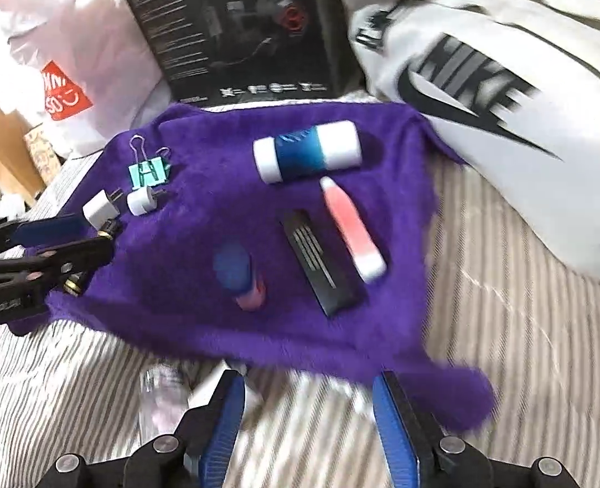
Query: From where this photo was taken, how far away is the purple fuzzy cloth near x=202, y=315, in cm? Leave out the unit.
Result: 21.2
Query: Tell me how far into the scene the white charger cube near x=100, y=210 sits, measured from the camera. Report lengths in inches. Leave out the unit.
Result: 11.2
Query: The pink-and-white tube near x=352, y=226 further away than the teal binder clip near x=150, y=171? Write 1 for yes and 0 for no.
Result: 0
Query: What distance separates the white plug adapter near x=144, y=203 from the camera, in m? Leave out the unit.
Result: 0.277
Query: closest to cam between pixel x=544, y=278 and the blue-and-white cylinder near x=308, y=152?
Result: pixel x=544, y=278
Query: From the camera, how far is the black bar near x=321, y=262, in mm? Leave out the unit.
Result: 201
